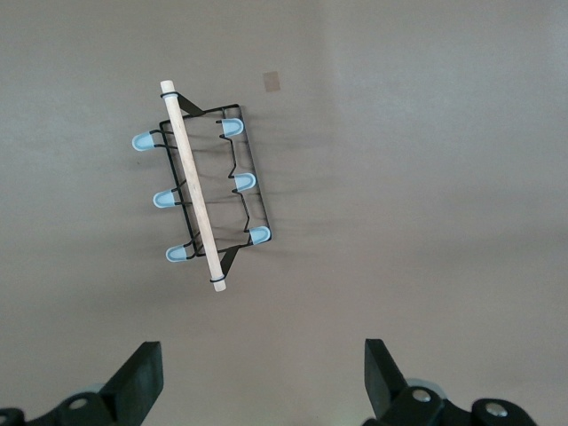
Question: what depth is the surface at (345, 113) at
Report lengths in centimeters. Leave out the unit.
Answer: 56.1

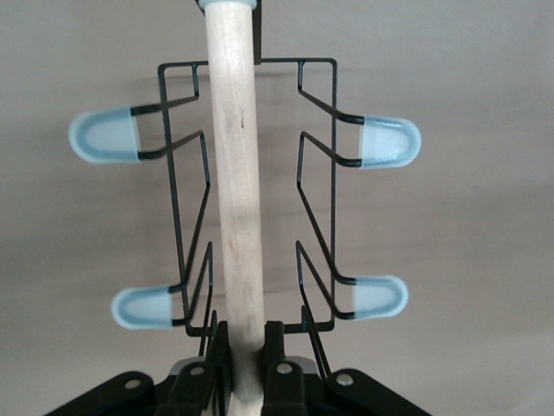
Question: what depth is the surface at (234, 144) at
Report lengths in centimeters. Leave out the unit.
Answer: 11.8

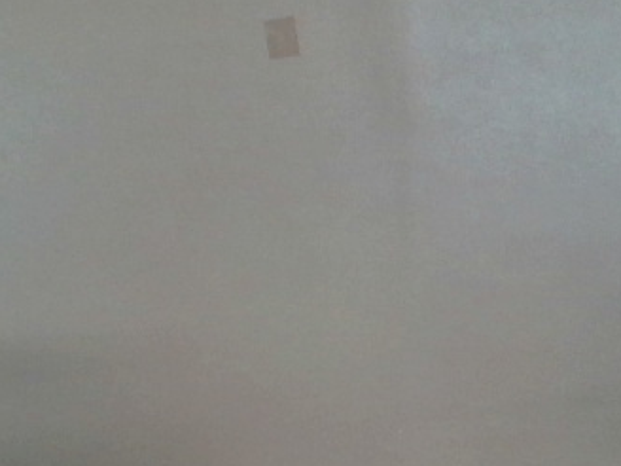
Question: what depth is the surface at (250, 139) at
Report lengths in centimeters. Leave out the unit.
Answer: 58.9

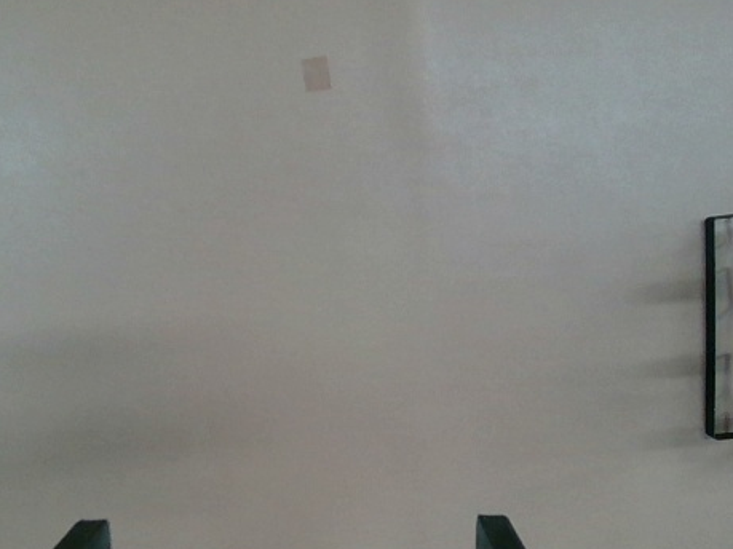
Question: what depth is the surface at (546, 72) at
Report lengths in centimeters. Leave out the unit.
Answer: 59.3

